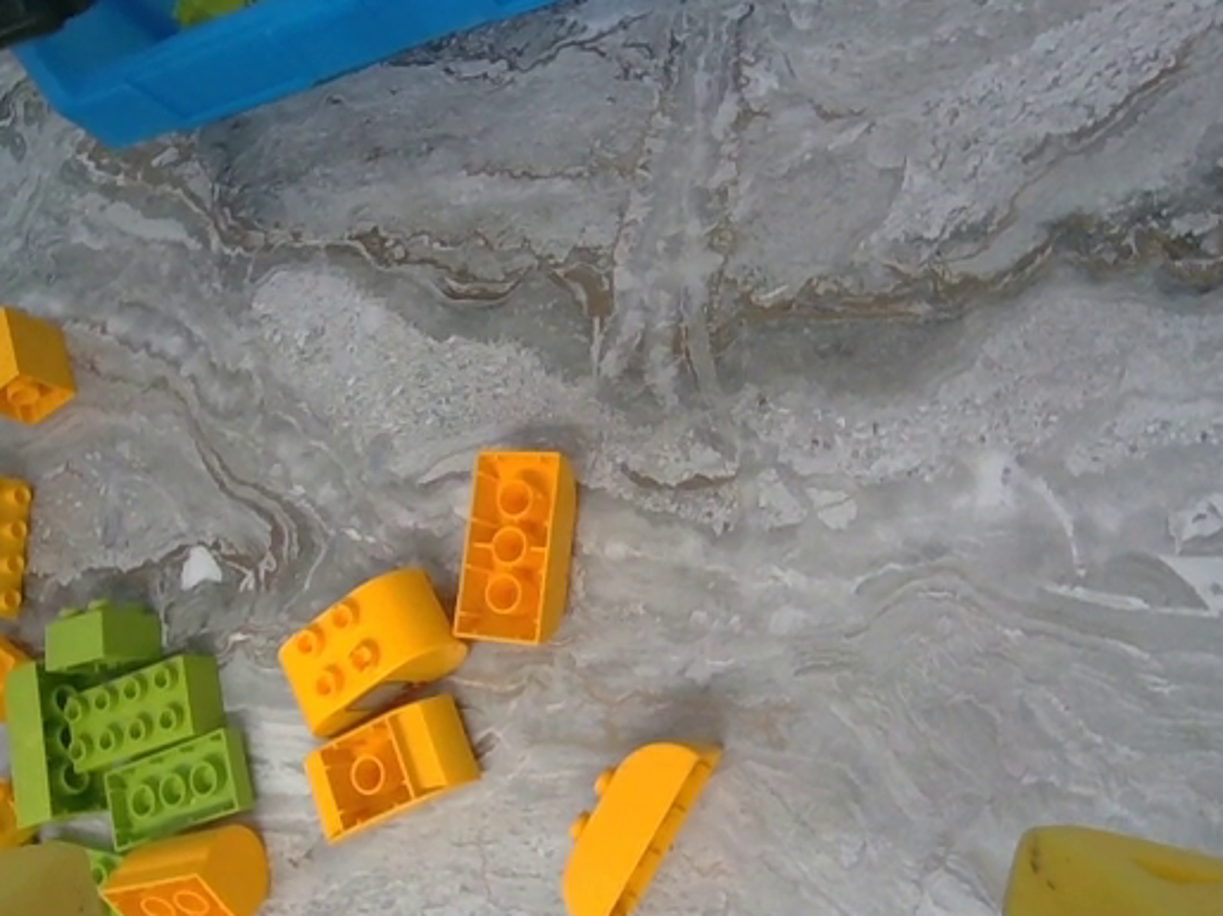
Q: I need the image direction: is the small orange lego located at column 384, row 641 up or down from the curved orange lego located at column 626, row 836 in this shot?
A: up
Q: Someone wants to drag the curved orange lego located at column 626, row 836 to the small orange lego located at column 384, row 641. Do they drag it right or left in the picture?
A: left
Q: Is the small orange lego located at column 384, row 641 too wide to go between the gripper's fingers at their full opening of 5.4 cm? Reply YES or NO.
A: NO
